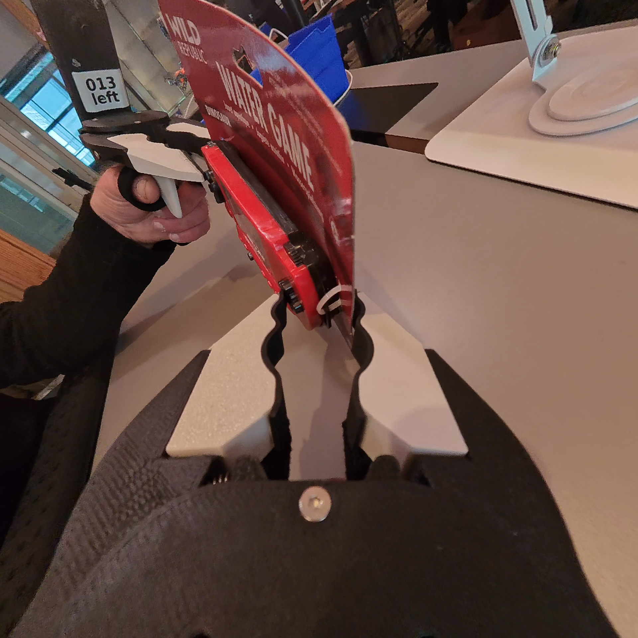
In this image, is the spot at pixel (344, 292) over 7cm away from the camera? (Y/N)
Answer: Y
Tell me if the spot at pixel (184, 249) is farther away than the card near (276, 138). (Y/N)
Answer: Y
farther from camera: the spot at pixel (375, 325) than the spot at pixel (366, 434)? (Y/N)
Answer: Y
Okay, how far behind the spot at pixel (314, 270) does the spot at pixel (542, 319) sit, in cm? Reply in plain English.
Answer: The spot at pixel (542, 319) is 2.6cm farther back.
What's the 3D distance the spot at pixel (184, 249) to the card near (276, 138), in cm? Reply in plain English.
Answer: Just about 49.0cm.
